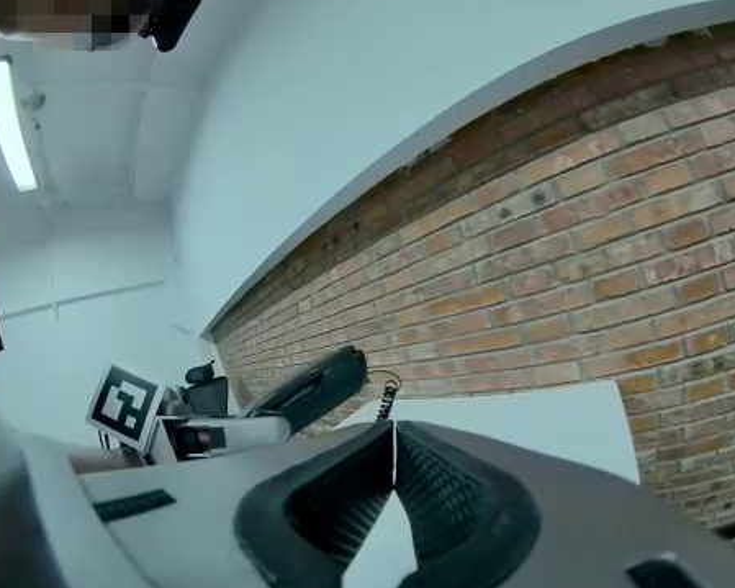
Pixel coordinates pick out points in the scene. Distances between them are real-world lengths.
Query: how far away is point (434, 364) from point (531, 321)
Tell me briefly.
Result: About 30.3 centimeters.
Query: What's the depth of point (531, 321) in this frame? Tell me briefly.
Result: I'd say 48.9 centimeters.
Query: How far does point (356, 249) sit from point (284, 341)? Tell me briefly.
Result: They're about 73.3 centimeters apart.
